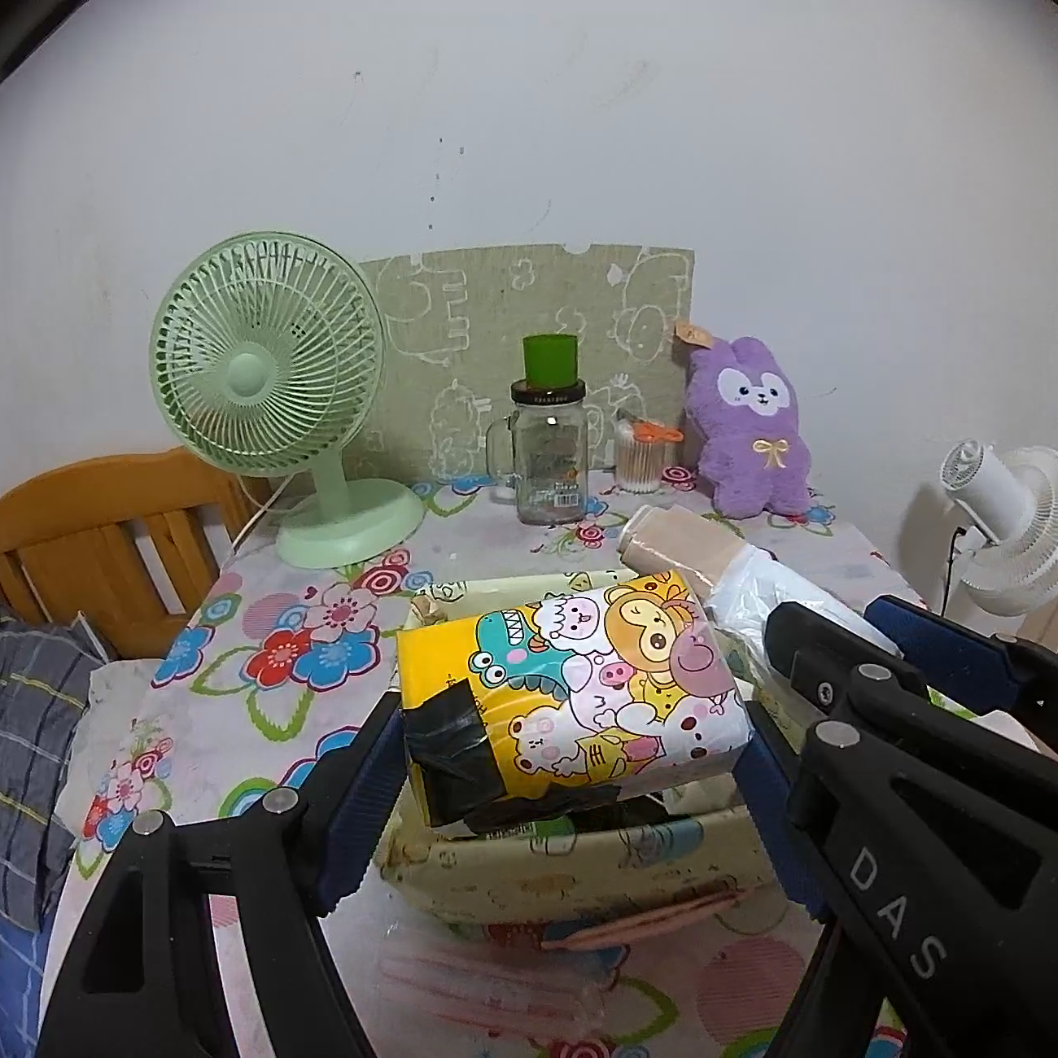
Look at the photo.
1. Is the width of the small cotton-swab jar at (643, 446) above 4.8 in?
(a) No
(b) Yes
a
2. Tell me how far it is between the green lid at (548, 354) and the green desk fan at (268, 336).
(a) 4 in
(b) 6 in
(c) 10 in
c
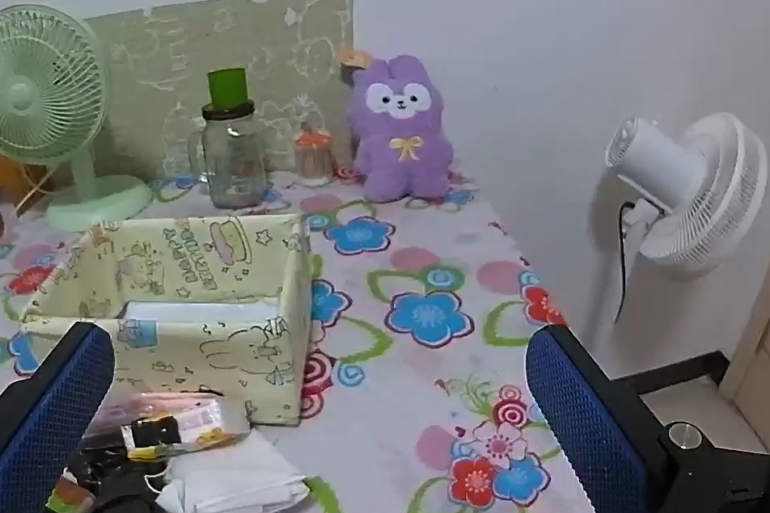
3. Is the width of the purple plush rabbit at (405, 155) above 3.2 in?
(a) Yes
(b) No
a
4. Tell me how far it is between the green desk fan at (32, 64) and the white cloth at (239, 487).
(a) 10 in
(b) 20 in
b
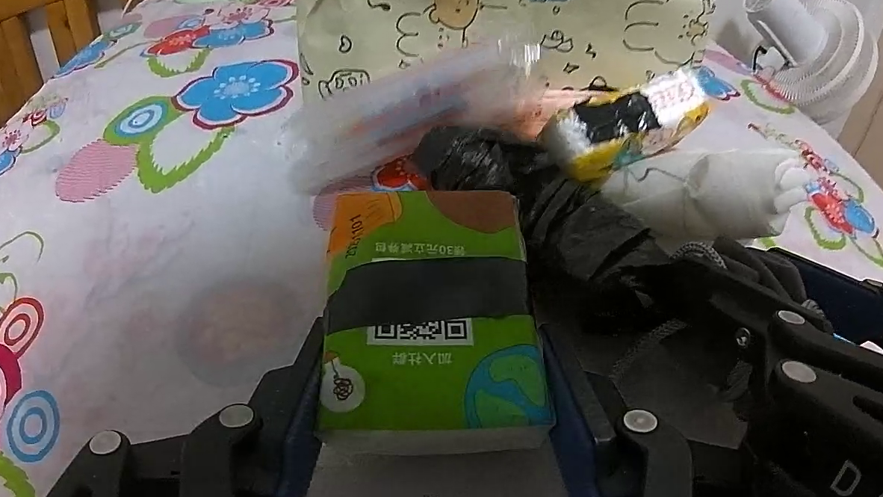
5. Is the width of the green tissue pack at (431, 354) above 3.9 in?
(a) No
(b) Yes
a
